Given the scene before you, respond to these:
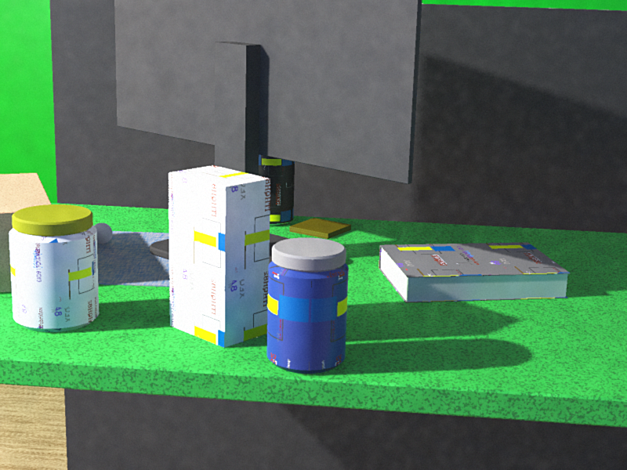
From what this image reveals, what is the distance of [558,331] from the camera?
1115 millimetres

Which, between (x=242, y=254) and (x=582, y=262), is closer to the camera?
(x=242, y=254)

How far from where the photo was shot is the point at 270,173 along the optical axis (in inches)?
58.67

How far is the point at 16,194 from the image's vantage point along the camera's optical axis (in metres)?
1.246

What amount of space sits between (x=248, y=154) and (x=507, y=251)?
351mm

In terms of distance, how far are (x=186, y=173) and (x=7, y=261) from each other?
0.889 feet

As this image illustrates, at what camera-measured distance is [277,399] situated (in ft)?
3.214

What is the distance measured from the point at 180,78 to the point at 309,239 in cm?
45.4

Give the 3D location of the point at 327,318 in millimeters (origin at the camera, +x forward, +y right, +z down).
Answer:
(966, 13, 79)

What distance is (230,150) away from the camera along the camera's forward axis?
4.244 feet

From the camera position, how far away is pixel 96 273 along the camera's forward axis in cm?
108.8

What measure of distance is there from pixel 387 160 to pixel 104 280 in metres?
0.374

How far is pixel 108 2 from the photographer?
1737 mm

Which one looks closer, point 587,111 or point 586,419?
point 586,419

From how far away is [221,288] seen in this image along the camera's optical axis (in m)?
1.026

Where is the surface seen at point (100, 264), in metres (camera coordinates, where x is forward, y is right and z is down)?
(1.302, -0.271, 0.037)

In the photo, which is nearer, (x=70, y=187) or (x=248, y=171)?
(x=248, y=171)
